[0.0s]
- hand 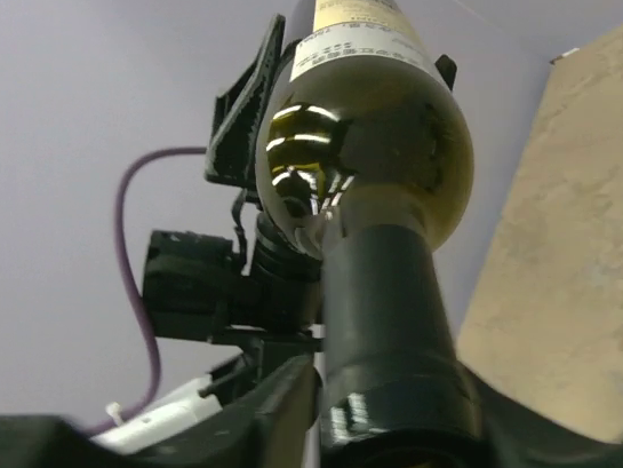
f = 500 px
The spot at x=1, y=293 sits 23.5in from the camera.
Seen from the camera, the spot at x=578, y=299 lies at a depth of 18.1in.
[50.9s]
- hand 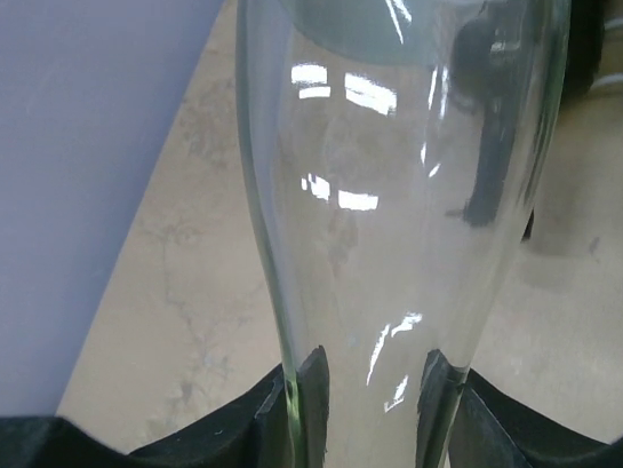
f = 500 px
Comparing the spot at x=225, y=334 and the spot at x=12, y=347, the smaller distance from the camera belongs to the spot at x=225, y=334.
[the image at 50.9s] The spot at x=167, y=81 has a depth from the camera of 24.2in.
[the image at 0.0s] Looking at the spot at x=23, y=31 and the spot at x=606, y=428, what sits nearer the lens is the spot at x=606, y=428.
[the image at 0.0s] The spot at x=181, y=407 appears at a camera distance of 12.7in.
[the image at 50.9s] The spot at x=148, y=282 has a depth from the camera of 21.1in.
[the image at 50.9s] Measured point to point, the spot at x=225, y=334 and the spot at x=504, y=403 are 14.7in apart.
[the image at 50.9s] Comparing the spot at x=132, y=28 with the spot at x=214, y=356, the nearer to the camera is the spot at x=214, y=356.
